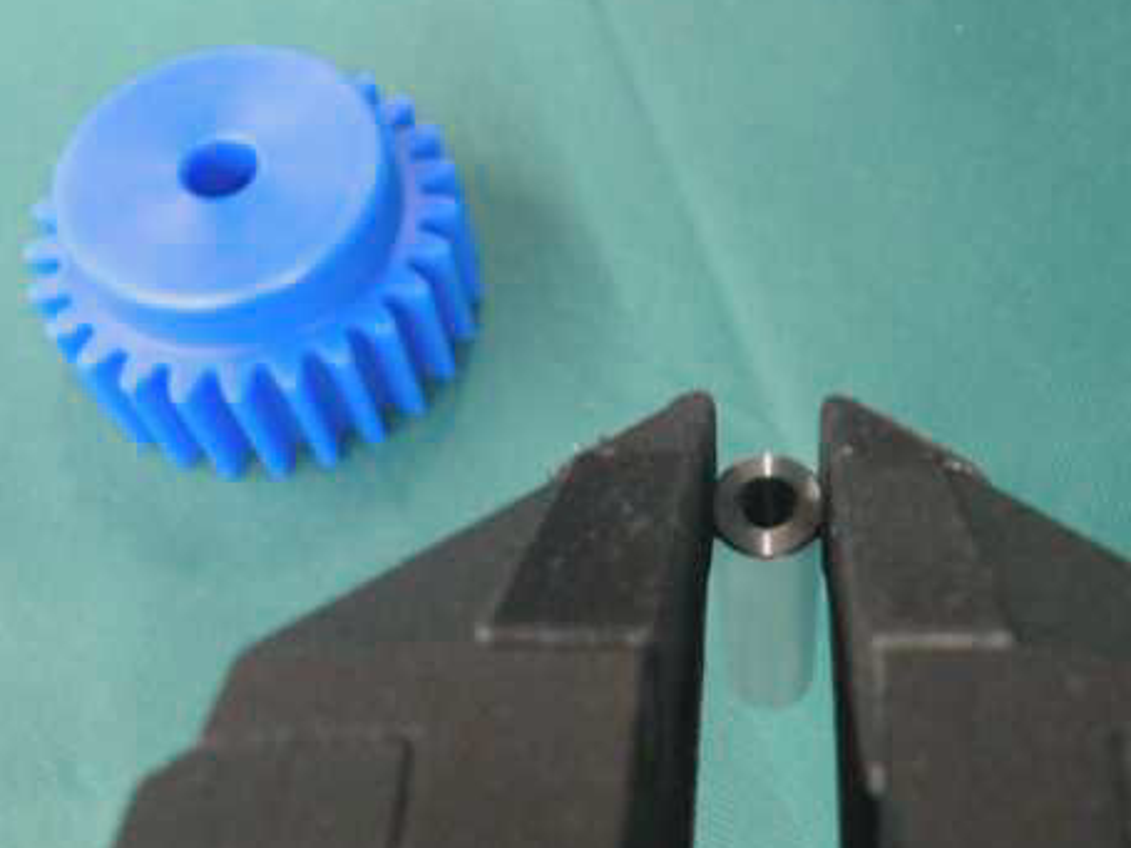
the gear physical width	8 centimetres.
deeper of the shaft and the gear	The gear.
